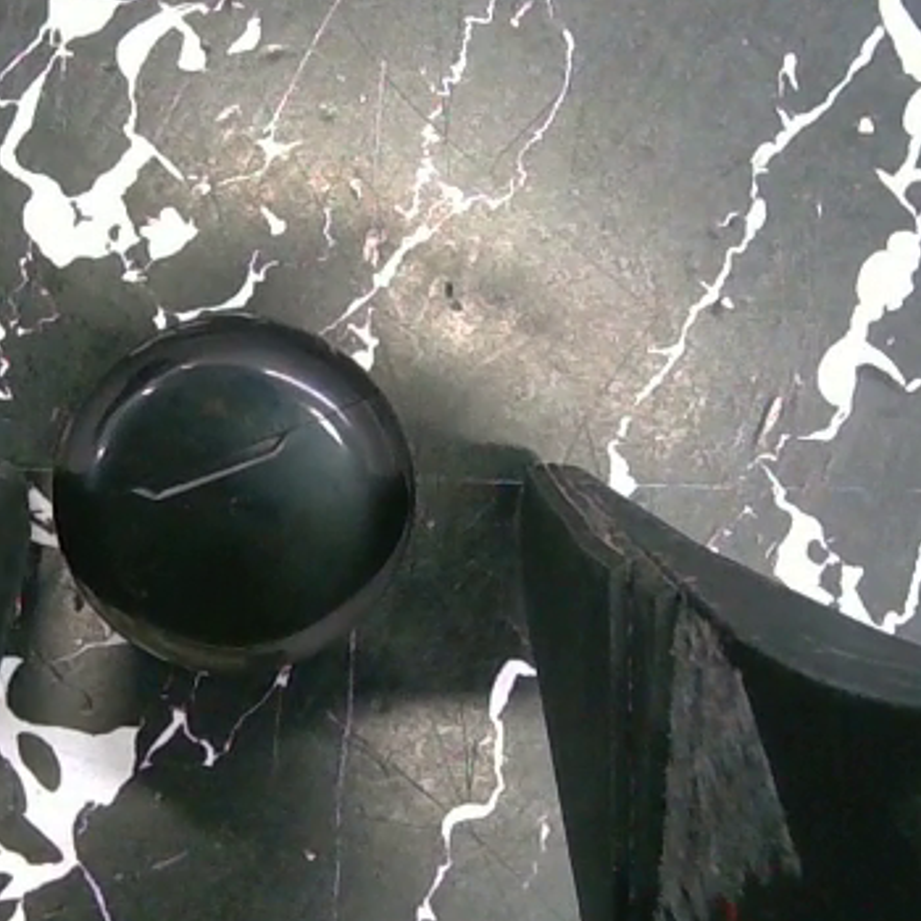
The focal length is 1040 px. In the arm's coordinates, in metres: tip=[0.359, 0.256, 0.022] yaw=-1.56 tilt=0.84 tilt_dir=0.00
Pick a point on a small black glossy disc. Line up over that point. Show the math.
Small black glossy disc: at (235, 467)
Spot straight below the gripper: (272, 481)
Gap right in the image: about -0.004 m
Gap up in the image: about 0.004 m
Image right, in the arm's axes = (cos(yaw), sin(yaw)) = (cos(-1.56), sin(-1.56)) = (0.011, -1.000)
Image up, in the arm's axes = (-sin(yaw), cos(yaw)) = (1.000, 0.011)
Move = gap right * image right + gap up * image up = -0.004 * (0.011, -1.000) + 0.004 * (1.000, 0.011) = (0.004, 0.004) m
New position = tip + move = (0.359, 0.256) + (0.004, 0.004) = (0.363, 0.260) m
Length of the move = sqrt(0.004^2 + 0.004^2) = 0.006 m
Already lined up (within 0.02 m)? 0.006 < 0.02, so yes
